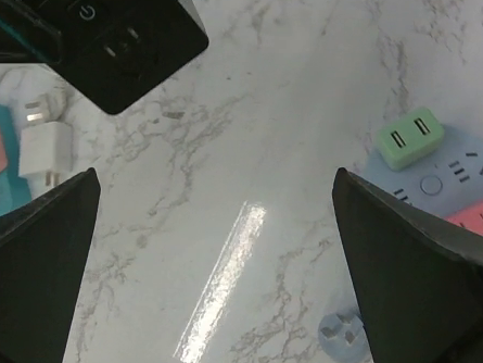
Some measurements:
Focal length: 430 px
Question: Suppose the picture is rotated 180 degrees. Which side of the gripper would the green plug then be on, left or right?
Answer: left

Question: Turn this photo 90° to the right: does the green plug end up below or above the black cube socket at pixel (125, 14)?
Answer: below

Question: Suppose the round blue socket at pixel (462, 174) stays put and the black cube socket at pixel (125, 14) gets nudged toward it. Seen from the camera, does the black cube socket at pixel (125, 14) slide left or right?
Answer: right

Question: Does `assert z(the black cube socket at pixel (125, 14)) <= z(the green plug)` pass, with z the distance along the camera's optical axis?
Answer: yes

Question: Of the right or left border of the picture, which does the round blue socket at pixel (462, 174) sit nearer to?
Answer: right

